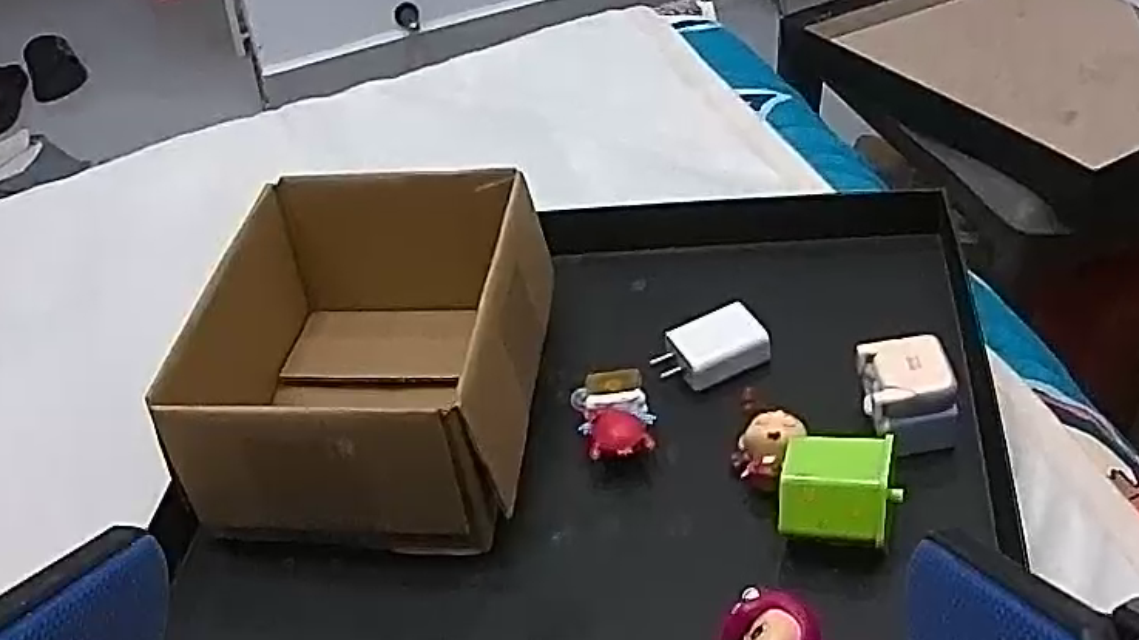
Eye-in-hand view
### Hey, could you tell me where the pink figurine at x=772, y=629 sits relative to the gripper camera? Give me x, y, z in meters, with the axes defined as x right, y down, z forward.
(0.099, 0.151, 0.455)

